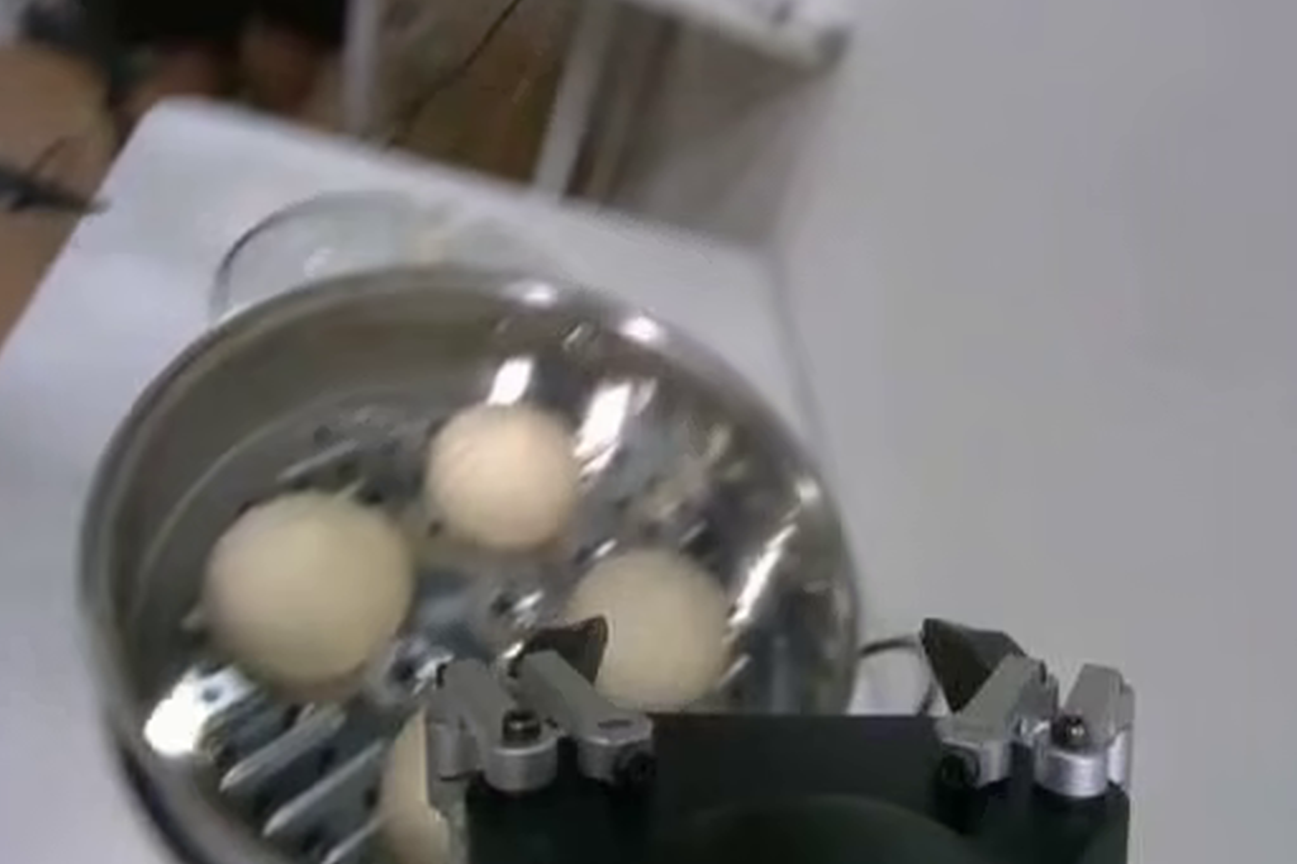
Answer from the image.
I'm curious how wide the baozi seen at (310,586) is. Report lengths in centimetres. Approx. 7.5 cm
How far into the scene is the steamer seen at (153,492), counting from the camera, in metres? Approx. 0.321 m
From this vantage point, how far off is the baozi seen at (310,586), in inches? Approx. 12.5 in
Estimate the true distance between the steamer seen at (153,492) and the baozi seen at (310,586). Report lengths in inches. Approx. 2.8 in
